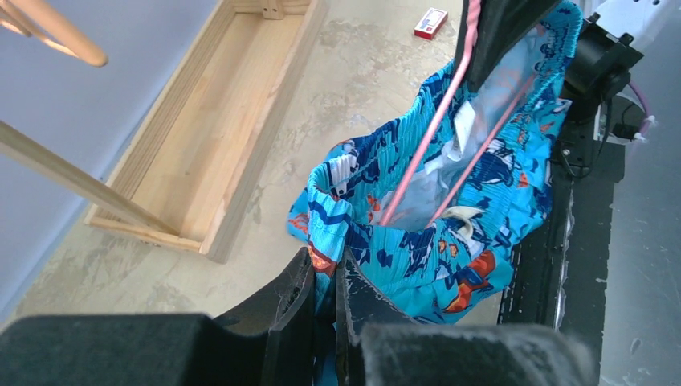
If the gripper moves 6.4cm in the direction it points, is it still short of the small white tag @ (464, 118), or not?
yes

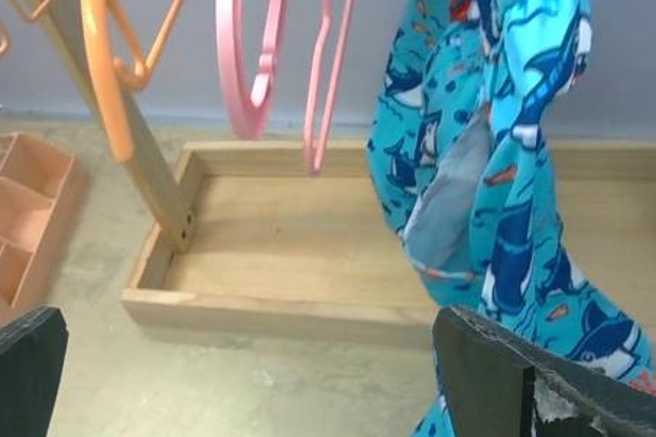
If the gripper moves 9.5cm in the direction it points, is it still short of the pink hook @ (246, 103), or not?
yes

